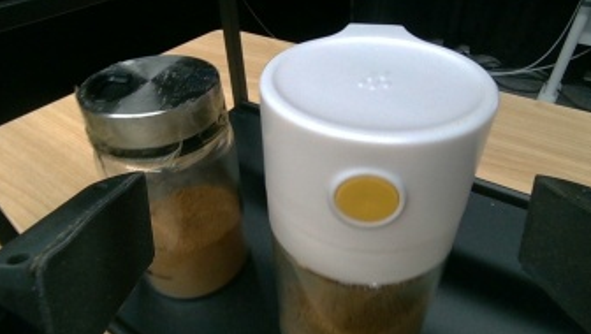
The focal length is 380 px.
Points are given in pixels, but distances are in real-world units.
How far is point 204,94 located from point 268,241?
11.0 centimetres

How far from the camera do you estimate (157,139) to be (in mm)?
141

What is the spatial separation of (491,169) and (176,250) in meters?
0.218

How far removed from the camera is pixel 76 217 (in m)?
0.068

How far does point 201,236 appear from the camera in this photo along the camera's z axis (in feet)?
0.569

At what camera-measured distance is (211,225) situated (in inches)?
6.86

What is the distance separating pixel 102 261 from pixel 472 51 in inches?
77.57

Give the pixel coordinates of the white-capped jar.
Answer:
(373,211)

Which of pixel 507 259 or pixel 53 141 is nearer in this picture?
pixel 507 259

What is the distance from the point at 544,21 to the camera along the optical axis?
1.514 metres

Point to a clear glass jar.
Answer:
(368, 297)

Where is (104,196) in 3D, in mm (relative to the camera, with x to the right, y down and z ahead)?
(-38, 6, 76)

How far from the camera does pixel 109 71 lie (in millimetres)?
163

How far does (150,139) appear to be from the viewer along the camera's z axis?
140mm

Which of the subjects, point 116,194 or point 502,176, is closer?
point 116,194

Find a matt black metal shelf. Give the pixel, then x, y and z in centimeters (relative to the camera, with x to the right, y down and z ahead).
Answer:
[491, 317], at (9.4, 7.2, 18.4)

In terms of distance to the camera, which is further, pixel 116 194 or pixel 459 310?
pixel 459 310

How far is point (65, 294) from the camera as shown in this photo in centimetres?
6.2

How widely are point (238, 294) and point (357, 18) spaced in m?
1.318

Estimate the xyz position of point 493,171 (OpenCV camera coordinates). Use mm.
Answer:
(140, 3, 269)
